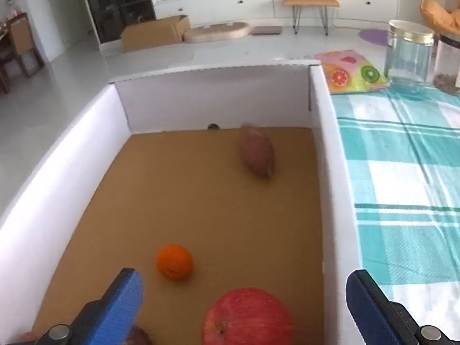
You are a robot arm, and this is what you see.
Operator: With the sweet potato as the destination, does the white box near (334, 211) travel closer to the camera or farther from the camera?
Robot: farther
Operator: Against the white box near (334, 211), is the red apple positioned right or left in this shot?
Robot: left
Operator: For a robot that picked up the white box near (334, 211), which way would it carry it to reach the sweet potato, left or right in the frame?
Robot: left
Operator: The sweet potato is fixed. To meet it, should the red apple go farther from the camera or closer to the camera? Reply with one of those two words.
Robot: farther
Operator: Which way does the white box near (334, 211) have to go in the picture to reach the sweet potato? Up or down?
Robot: up
Operator: With the gripper fingers opening to 20 millimeters, is the sweet potato too wide to fit between them? (yes/no)
Robot: yes
Operator: quick one: in the image, would the white box near (334, 211) go down or up to get to the red apple?
Robot: down
